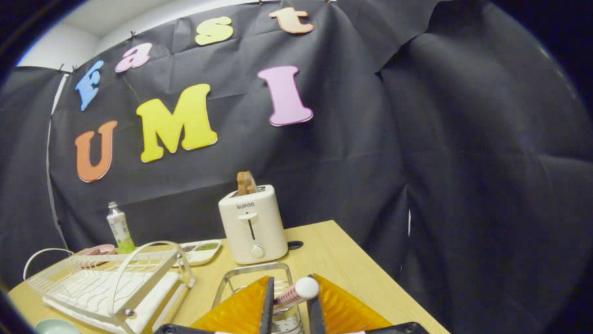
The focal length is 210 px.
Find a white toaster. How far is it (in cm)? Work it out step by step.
Location: (253, 223)
Edge pixels: (224, 233), (281, 219)
Span in the image = √((281 − 224)² + (233 − 219)²) = 59 px
Real span ≈ 12.0 cm
Depth = focal length × real span / span in the image = 210 × 12.0 / 59 = 42.7 cm
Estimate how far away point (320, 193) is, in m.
0.764
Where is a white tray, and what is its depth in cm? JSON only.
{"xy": [202, 252], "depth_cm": 50.6}
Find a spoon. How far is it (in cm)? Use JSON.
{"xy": [297, 292], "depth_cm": 10.4}
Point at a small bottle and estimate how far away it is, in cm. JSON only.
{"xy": [120, 227], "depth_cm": 46.4}
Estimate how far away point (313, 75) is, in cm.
72.1
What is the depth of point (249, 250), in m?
0.406
